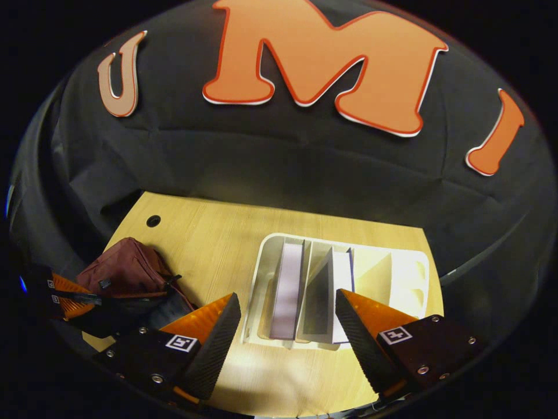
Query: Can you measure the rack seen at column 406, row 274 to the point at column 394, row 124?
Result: 30.7 centimeters.
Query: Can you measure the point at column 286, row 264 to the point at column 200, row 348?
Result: 18.0 centimeters.
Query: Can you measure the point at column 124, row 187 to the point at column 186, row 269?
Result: 48.5 centimeters.
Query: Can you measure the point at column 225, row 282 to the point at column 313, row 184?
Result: 34.2 centimeters.
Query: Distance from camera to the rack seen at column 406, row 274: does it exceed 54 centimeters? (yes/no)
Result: No.
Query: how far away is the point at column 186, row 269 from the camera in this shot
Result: 42.9 centimeters.
